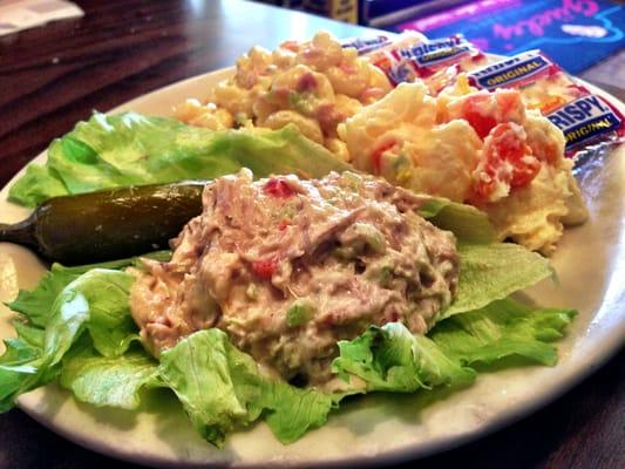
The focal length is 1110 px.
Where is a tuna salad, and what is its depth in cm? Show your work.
Position in the image: (297, 270)
Endpoints: (133, 291), (456, 251)
Size in pixels = √((456 - 133)² + (291 - 251)²) = 325 px
Actual size ≈ 10.2 cm
Distance from the camera = focal length × actual size / size in pixels = 1110 × 10.2 / 325 = 34.8 cm
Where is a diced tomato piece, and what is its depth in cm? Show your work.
Position in the image: (505, 162)
Endpoints: (487, 199), (518, 128)
Size in pixels = √((518 - 487)² + (199 - 128)²) = 77 px
Actual size ≈ 2.7 cm
Distance from the camera = focal length × actual size / size in pixels = 1110 × 2.7 / 77 = 38.9 cm
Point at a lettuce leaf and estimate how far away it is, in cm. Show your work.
Position in the image: (163, 155)
Endpoints: (11, 188), (346, 164)
Size in pixels = √((346 - 11)² + (188 - 164)²) = 336 px
Actual size ≈ 13.3 cm
Distance from the camera = focal length × actual size / size in pixels = 1110 × 13.3 / 336 = 43.9 cm
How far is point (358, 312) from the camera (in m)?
0.332
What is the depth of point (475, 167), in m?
0.390
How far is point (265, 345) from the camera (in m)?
0.334
